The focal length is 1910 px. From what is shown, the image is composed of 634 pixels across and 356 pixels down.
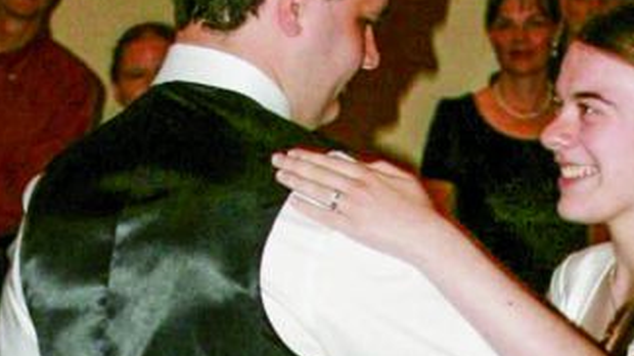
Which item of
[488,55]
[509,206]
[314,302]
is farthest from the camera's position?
[488,55]

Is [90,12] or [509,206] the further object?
[90,12]

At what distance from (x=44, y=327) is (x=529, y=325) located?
49 cm

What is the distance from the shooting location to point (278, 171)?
73.2 inches

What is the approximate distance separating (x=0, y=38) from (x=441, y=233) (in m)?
3.23

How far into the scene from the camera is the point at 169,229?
73.4 inches

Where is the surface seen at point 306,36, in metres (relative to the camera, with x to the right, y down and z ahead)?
(-0.01, -0.15, 1.97)

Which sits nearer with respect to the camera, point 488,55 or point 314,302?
point 314,302

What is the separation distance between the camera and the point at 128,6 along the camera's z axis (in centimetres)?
597

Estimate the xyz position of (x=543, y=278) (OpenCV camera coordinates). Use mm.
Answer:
(519, 231, 4384)

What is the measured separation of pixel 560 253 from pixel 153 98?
2.56 m

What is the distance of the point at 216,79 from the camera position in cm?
197

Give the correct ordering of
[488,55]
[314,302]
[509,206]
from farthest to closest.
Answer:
[488,55] > [509,206] > [314,302]

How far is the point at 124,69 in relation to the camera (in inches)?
201

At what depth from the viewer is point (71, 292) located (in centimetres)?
192

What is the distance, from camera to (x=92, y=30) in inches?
235

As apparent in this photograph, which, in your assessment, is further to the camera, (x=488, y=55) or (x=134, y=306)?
(x=488, y=55)

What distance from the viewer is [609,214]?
251cm

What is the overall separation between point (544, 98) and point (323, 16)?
2879mm

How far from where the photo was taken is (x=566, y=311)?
2719 mm

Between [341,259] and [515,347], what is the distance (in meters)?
0.21

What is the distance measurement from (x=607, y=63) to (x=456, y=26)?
339cm

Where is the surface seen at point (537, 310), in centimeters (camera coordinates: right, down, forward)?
(22, 13, 192)
